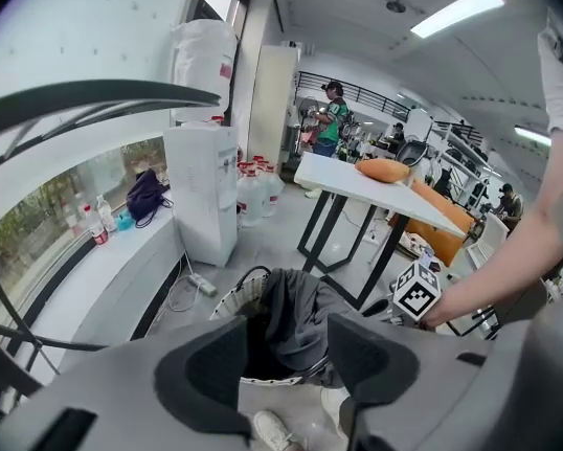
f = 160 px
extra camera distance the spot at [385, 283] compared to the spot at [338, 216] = 0.479 meters
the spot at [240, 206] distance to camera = 1.339 meters
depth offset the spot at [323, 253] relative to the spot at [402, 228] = 0.696 meters
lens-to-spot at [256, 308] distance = 0.625 meters
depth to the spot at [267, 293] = 0.574 meters
